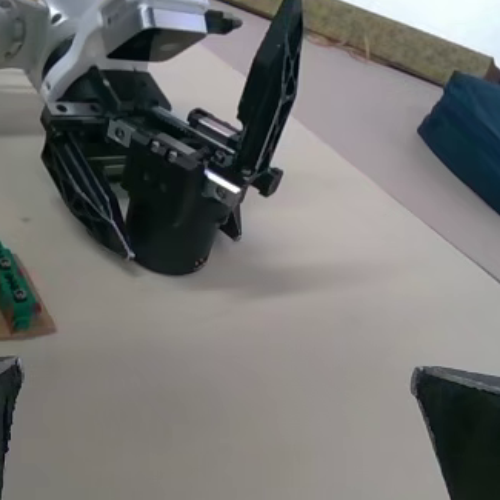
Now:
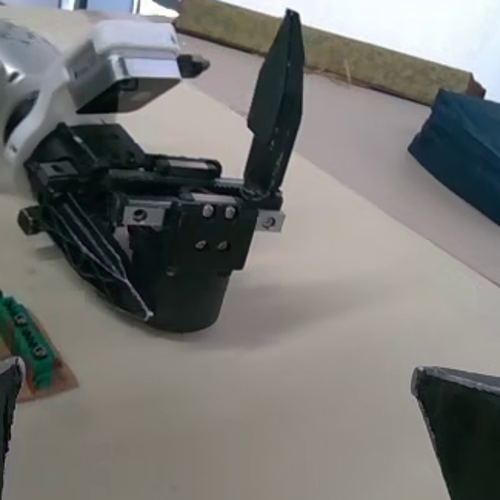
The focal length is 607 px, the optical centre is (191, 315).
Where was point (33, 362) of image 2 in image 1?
[13, 304]
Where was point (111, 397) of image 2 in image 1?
[86, 344]
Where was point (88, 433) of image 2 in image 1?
[59, 375]
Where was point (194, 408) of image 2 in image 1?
[165, 361]
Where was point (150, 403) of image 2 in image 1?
[122, 353]
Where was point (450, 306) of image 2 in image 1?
[433, 287]
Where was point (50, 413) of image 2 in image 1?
[24, 353]
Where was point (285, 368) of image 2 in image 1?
[259, 331]
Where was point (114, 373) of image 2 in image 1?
[91, 321]
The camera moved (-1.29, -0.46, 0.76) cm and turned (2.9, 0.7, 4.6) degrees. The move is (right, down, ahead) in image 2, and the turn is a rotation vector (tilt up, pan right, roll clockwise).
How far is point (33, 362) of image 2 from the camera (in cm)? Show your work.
In image 1: (13, 304)
Lens distortion: small
Corrected for the turn = (13, 304) rotated by (-2.9, -0.7, -4.6) degrees = (6, 349)
Disparity in x = 6 − 33 = -27 px
Pixels from centre = 6 − 191 = -185 px
Depth = (focal length × move right − pixels from centre × move ahead) / disparity = (607 × (-1.29) − (-185) × 0.76) / (-27) = (-783.03 − (-140.6)) / (-27) = -642.43 / (-27) = 23.8 cm
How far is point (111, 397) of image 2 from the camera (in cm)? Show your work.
In image 1: (86, 344)
Lens distortion: small
Corrected for the turn = (86, 344) rotated by (-2.9, -0.7, -4.6) degrees = (82, 384)
Disparity in x = 82 − 111 = -29 px
Pixels from centre = 82 − 191 = -109 px
Depth = (focal length × move right − pixels from centre × move ahead) / disparity = (607 × (-1.29) − (-109) × 0.76) / (-29) = (-783.03 − (-82.84)) / (-29) = -700.19 / (-29) = 24.1 cm
